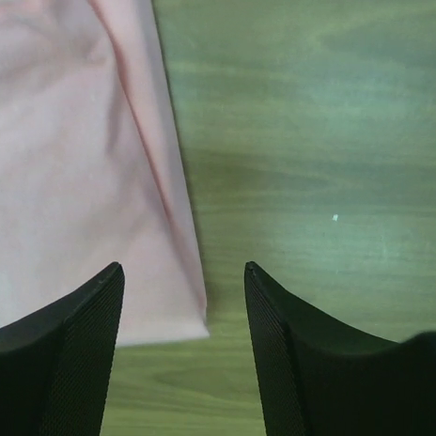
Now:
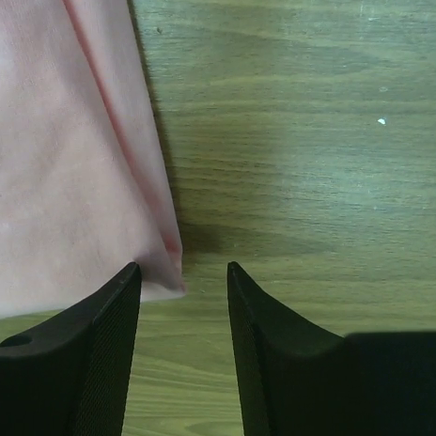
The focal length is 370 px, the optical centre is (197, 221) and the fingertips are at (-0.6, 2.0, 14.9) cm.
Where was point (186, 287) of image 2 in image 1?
[209, 329]
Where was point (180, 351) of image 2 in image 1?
[202, 382]
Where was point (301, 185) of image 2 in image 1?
[287, 257]
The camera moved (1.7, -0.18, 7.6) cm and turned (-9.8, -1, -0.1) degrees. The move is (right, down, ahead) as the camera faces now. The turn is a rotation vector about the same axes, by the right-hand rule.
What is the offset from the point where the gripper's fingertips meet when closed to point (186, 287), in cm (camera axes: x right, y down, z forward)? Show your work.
In image 1: (209, 329)
Lens distortion: small
Without the rotation = (209, 329) rotated by (9.8, 1, 0.1) degrees = (215, 263)
Disparity in x = 215 - 186 = 29 px
Pixels from centre = 215 - 197 = 18 px
Depth = (focal length · move right - pixels from centre · move ahead) / disparity = (370 · 1.7 - 18 · 7.6) / 29 = (629 - 136.8) / 29 = 492.2 / 29 = 17.0 cm
Right of the camera = (x - centre x) · depth / focal length = (186 - 197) · 17.0 / 370 = -0.5 cm
Down from the camera = (y - centre y) · depth / focal length = (287 - 221) · 17.0 / 370 = 3.0 cm
Offset = (right, down, depth) - fingertips = (-0.5, 3.0, 17.0) - (-0.6, 2.0, 14.9) = (0.1, 1.0, 2.1) cm
Between the fingers? no
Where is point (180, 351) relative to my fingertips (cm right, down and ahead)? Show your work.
In image 1: (202, 382)
Lens distortion: small
Without the rotation = (202, 382) rotated by (9.8, 1, 0.1) degrees = (208, 311)
Disparity in y = 311 - 351 = -40 px
Pixels from centre = 311 - 221 = 90 px
Depth = (focal length · move down - pixels from centre · move ahead) / disparity = (370 · (-0.18) - 90 · 7.6) / (-40) = (-66.6 - 684) / (-40) = -750.6 / (-40) = 18.8 cm
Right of the camera = (x - centre x) · depth / focal length = (180 - 197) · 18.8 / 370 = -0.9 cm
Down from the camera = (y - centre y) · depth / focal length = (351 - 221) · 18.8 / 370 = 6.6 cm
Offset = (right, down, depth) - fingertips = (-0.9, 6.6, 18.8) - (-0.6, 2.0, 14.9) = (-0.3, 4.6, 3.9) cm
Between the fingers? no
